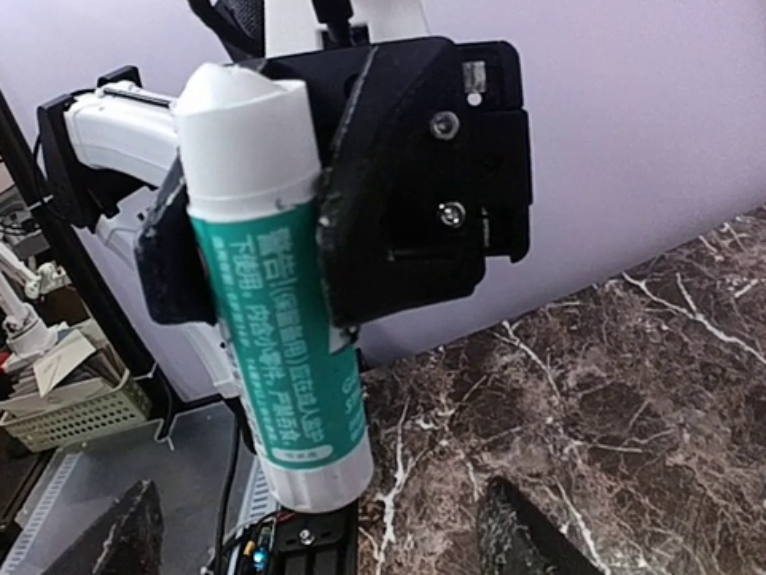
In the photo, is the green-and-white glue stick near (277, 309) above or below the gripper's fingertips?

above

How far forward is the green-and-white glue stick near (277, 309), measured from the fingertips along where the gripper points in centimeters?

~0.7 centimetres

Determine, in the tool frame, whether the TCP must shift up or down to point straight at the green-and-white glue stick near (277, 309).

up

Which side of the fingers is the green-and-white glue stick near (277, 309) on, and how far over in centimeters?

0.6 centimetres left

